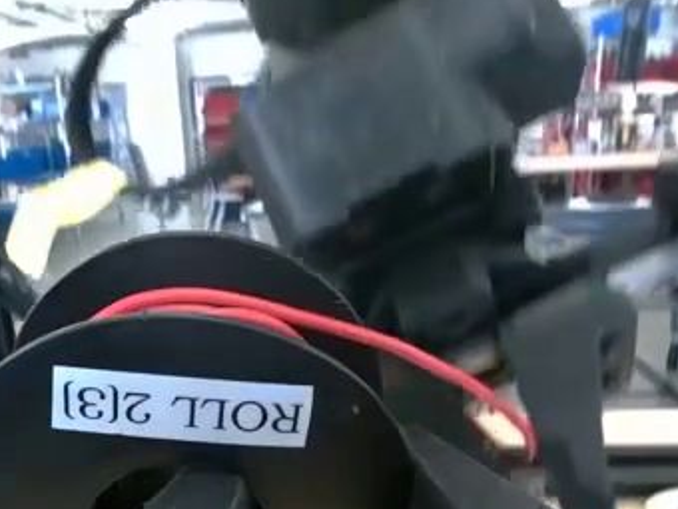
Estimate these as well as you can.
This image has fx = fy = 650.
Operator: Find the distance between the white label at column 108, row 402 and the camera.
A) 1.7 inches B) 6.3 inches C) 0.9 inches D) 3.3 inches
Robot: D) 3.3 inches
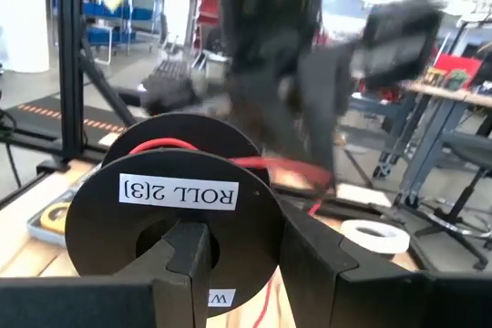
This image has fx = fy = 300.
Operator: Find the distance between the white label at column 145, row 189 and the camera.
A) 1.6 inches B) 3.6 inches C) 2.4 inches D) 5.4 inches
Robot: B) 3.6 inches
